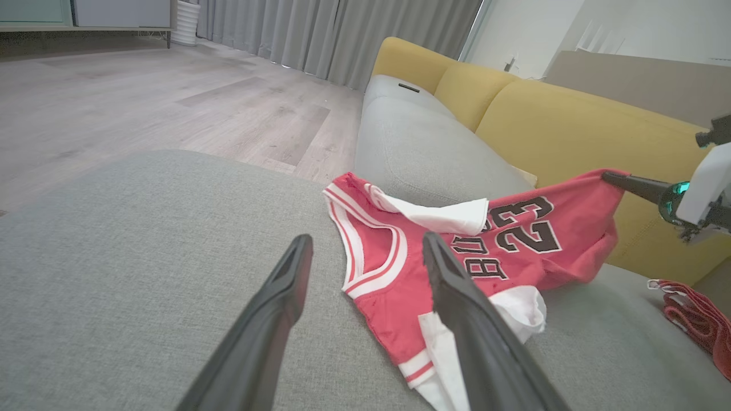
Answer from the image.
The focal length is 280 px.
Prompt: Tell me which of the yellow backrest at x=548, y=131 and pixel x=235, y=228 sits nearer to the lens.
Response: pixel x=235, y=228

